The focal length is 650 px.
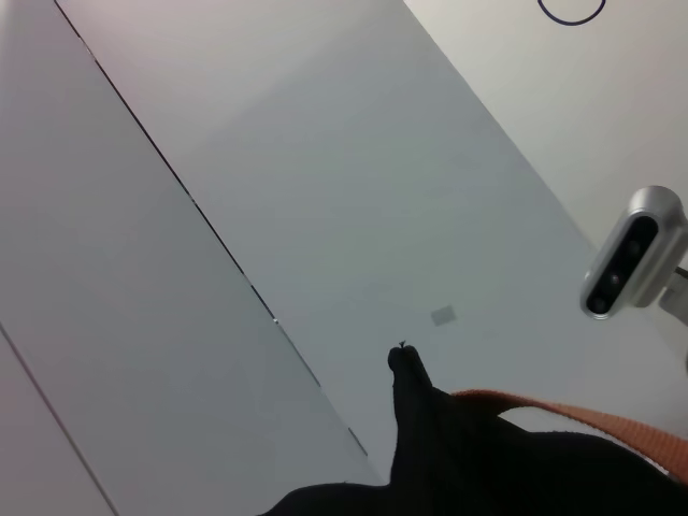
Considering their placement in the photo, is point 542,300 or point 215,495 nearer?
point 215,495

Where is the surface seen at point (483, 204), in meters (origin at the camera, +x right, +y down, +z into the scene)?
(0.185, -0.072, 0.831)

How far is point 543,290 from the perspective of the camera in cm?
81.4

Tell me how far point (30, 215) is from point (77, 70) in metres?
0.32

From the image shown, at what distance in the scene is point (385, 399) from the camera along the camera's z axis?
873 millimetres

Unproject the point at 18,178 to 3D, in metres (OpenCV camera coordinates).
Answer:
(-0.328, -0.085, 0.682)

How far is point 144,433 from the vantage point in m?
0.61

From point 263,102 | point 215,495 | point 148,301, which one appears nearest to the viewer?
point 215,495

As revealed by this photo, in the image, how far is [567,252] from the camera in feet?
2.64

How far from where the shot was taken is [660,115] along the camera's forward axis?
2.623 feet

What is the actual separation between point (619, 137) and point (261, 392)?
53.9cm

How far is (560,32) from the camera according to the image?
0.83 meters

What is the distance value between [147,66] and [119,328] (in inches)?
17.67

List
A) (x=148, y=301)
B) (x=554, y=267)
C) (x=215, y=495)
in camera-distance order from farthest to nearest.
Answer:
(x=554, y=267) > (x=148, y=301) > (x=215, y=495)

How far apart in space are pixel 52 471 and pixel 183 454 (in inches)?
5.57

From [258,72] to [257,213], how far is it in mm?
193

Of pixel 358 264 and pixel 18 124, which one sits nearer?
pixel 18 124

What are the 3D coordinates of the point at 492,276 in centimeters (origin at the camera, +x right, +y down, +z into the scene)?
(19.7, 2.0, 83.0)

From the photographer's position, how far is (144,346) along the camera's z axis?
2.232 ft

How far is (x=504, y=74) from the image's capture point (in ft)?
2.76

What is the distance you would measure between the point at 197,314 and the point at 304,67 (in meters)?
0.36

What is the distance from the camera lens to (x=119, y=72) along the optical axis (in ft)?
3.12

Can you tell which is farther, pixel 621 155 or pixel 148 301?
pixel 621 155
